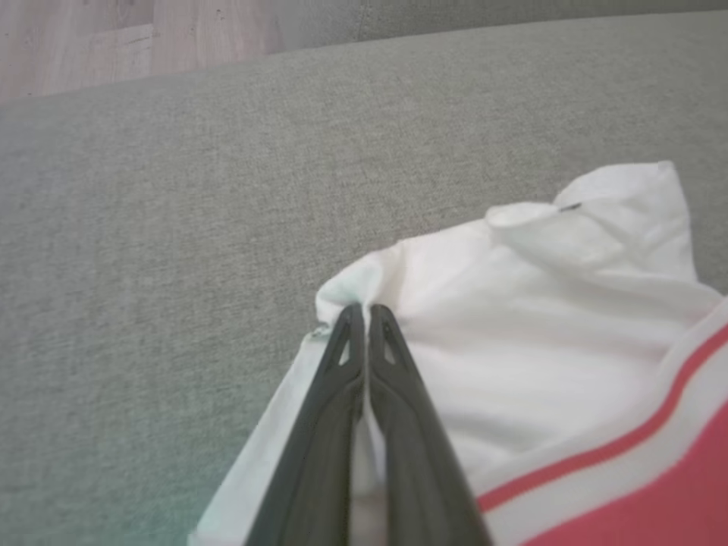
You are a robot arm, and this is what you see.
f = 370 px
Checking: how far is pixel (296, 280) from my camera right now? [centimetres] Approx. 11.2 centimeters
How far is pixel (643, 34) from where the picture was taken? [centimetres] Approx. 18.8 centimeters
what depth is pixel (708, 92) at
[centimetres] Approx. 16.1 centimeters
